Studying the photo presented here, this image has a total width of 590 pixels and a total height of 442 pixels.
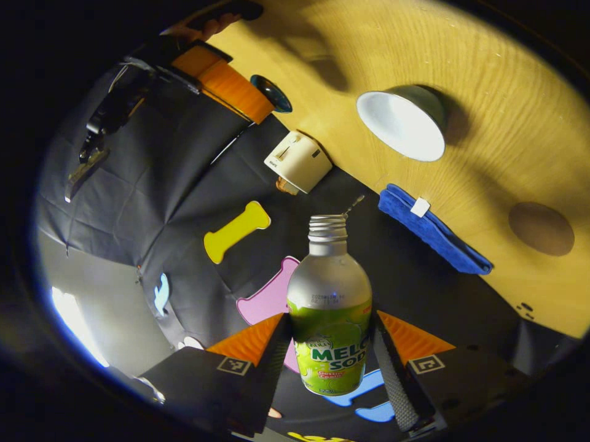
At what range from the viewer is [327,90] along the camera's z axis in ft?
0.794

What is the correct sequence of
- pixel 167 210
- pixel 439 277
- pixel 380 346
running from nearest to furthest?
pixel 380 346 < pixel 439 277 < pixel 167 210

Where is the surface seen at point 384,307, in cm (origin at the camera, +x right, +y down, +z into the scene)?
(23.4, 27.2, 44.7)

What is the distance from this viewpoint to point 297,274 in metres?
0.125

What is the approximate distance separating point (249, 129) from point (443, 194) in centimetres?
69.2

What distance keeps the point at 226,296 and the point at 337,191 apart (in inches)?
23.45

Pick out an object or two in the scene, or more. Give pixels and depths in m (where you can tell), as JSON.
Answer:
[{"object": "teacup", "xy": [402, 126]}, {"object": "green-and-silver water bottle", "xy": [329, 306]}, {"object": "lid", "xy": [272, 94]}, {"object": "round brown coaster", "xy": [540, 228]}, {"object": "cloth", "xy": [433, 228], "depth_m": 0.362}, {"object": "wooden table", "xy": [520, 135]}]

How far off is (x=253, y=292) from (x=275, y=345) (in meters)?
0.569

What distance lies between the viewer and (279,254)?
0.637 m

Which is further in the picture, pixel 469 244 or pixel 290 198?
pixel 290 198

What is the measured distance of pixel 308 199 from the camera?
0.683 m

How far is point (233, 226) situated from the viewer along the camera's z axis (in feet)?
2.443

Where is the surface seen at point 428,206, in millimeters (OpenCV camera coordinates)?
(271, -36, 336)

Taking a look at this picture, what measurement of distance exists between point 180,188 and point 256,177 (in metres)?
0.366

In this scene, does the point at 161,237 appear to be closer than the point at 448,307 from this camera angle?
No

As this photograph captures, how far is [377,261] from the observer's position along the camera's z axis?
1.677ft

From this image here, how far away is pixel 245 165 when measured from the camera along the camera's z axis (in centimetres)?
75.3

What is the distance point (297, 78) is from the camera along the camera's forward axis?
268 mm
